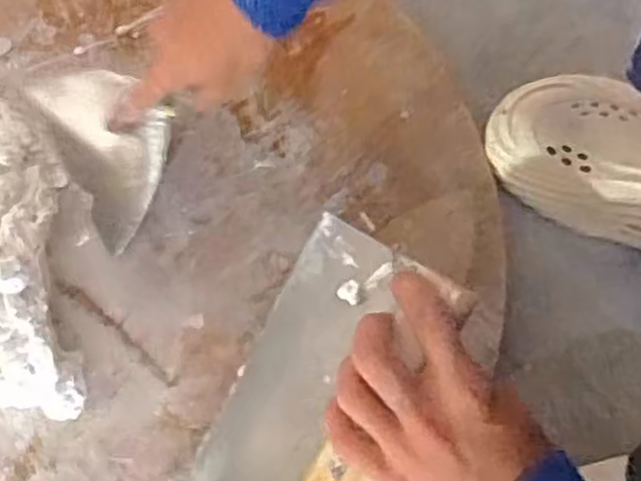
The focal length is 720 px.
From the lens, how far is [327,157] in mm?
560

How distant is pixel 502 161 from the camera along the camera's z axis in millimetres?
565

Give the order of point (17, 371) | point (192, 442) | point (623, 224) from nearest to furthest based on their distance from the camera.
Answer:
point (17, 371) < point (192, 442) < point (623, 224)

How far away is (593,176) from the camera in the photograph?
0.548 m

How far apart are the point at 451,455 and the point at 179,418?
0.205 metres

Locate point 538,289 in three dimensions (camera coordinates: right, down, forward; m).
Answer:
(0.155, 0.037, 0.577)

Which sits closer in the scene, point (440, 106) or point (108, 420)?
point (108, 420)

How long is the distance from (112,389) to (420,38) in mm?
365

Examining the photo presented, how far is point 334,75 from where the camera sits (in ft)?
1.897

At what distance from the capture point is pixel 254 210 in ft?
1.755

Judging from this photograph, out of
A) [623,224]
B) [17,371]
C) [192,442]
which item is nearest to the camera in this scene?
[17,371]

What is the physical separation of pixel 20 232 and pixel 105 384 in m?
0.120

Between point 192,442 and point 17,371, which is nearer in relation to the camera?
point 17,371

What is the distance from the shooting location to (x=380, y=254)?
1.360 ft

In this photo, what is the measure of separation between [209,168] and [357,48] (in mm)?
155

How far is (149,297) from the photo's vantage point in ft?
1.643

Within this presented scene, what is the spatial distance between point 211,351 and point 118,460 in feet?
0.314

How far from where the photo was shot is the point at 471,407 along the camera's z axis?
341 millimetres

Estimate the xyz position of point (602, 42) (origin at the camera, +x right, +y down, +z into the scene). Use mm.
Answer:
(223, -162, 651)

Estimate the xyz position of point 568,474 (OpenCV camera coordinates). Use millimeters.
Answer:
(109, 107, 358)

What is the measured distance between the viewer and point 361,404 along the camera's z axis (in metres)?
0.351

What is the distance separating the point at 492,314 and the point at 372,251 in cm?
16.2
